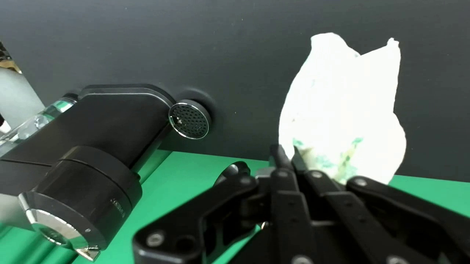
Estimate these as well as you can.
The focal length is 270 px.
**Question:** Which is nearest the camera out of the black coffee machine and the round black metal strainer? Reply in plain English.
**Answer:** From the camera's viewpoint, the closer of the black coffee machine and the round black metal strainer is the black coffee machine.

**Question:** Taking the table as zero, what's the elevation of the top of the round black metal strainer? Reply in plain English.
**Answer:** Measured up from the table, the highest point of the round black metal strainer is at 3.5 centimeters.

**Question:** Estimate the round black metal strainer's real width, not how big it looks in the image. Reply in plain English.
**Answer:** In reality, the round black metal strainer is 8.8 centimeters wide.

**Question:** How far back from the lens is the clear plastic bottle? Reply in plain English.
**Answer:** Judging by eye, the clear plastic bottle is 61.3 centimeters from the camera.

